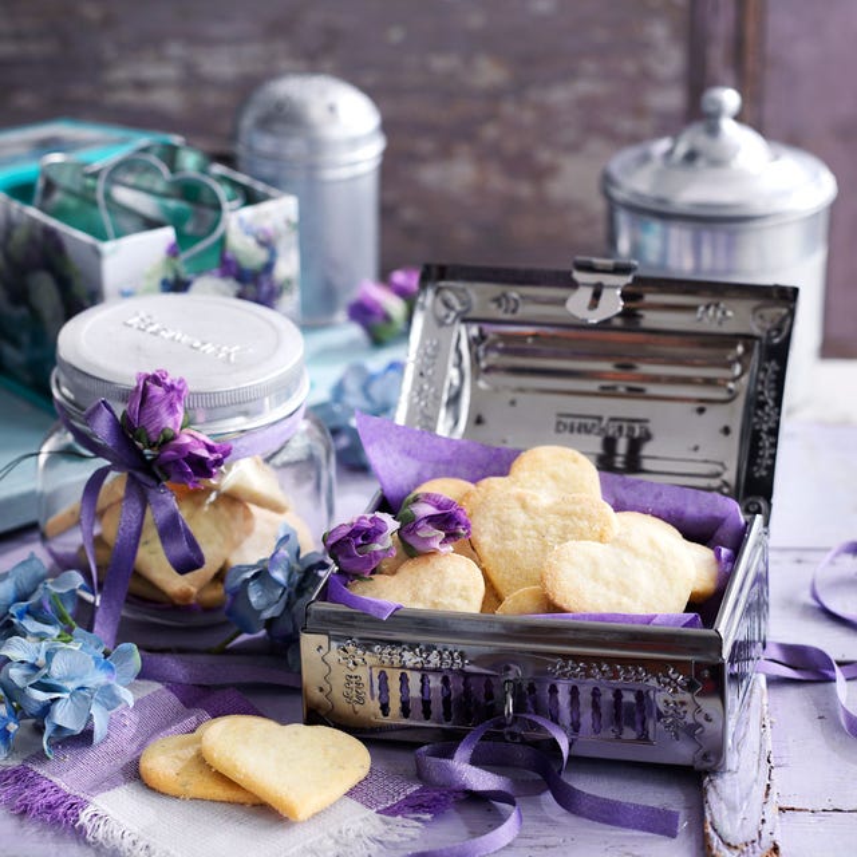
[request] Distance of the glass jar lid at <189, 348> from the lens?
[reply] 810 millimeters
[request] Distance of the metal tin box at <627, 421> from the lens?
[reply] 849 millimeters
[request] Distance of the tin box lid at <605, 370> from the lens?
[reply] 855 millimeters
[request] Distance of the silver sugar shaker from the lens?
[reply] 1062 millimeters
